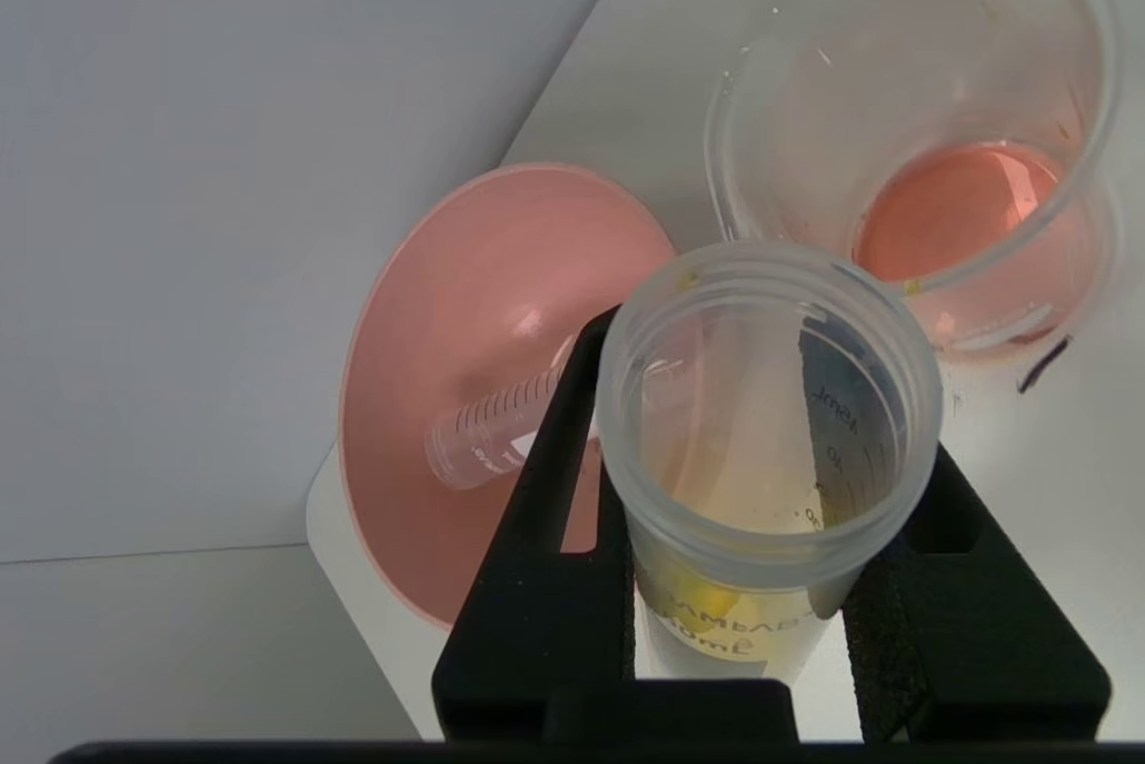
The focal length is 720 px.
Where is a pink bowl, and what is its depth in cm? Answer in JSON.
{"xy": [530, 250], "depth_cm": 26.9}
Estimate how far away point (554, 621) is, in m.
0.071
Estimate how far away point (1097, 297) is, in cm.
21.3
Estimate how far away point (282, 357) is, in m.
0.327
